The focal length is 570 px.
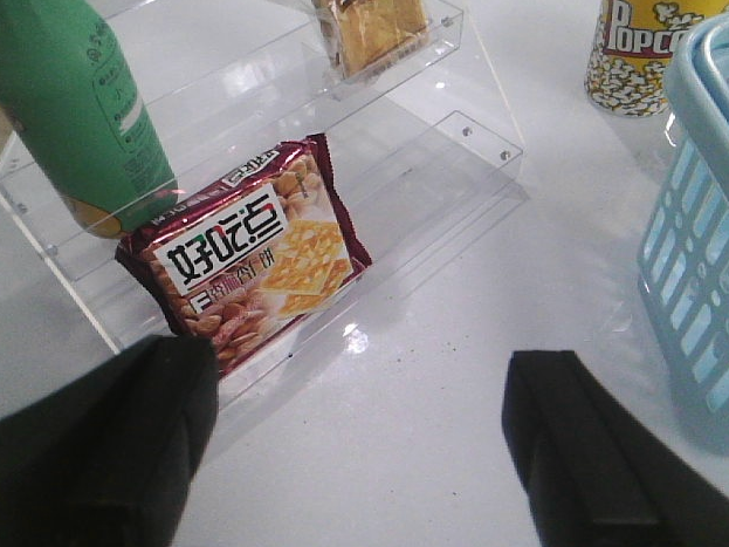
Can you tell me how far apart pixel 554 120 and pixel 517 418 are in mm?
508

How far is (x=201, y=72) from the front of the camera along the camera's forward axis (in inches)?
24.91

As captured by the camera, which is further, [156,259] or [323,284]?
[323,284]

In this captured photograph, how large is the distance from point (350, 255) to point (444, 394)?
118 millimetres

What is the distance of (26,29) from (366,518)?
314mm

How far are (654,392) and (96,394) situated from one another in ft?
1.273

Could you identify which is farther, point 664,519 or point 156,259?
point 156,259

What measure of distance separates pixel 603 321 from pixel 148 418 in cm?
39.4

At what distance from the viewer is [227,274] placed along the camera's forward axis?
0.354 m

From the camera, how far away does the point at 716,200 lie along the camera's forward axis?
1.010 ft

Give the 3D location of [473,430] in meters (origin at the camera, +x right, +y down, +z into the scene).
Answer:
(0.071, 0.103, 0.382)

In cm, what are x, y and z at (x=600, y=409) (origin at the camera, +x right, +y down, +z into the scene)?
(3.7, 2.1, 9.0)

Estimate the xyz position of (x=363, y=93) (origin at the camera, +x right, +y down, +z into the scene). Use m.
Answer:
(-0.001, -0.133, 0.420)

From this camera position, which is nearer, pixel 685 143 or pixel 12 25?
pixel 12 25

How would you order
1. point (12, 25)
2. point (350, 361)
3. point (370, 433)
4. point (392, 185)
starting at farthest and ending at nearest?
point (392, 185) → point (350, 361) → point (370, 433) → point (12, 25)

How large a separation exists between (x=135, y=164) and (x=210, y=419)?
25.4 centimetres

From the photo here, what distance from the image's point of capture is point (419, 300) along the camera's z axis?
17.39 inches

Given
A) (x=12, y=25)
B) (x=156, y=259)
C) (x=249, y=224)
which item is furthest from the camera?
(x=249, y=224)

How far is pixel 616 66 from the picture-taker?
1.688ft

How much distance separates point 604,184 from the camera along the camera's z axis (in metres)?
0.500

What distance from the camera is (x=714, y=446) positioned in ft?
1.201

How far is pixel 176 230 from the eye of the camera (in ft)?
1.072

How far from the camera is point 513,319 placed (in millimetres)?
428
